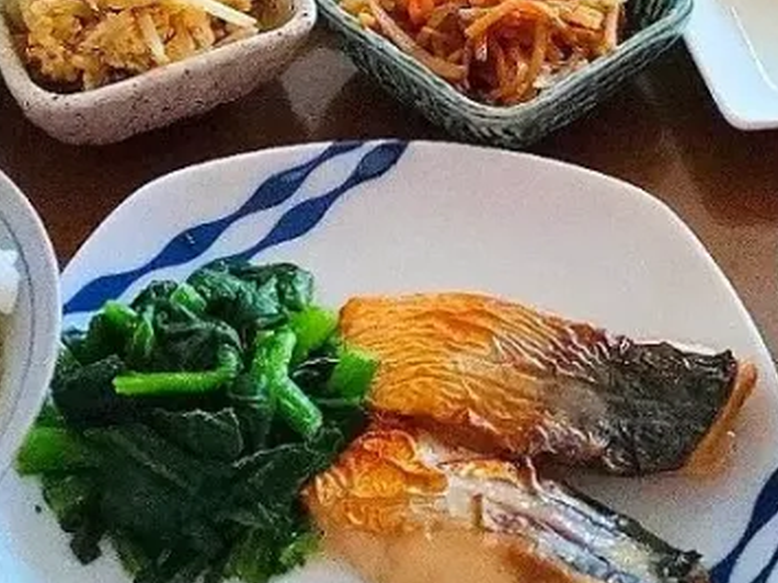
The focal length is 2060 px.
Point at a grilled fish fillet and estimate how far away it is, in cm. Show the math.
Pixel: (548, 382)
Opposite edges: (342, 334), (728, 426)
Apparent span = sqrt((728 - 342)^2 + (426 - 334)^2) = 397 px
Actual span: about 7.7 cm
Depth = focal length * actual span / apparent span = 2060 * 7.7 / 397 = 40.0 cm
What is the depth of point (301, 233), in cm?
44.6
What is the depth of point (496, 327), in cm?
41.1
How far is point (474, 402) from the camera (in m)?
0.398
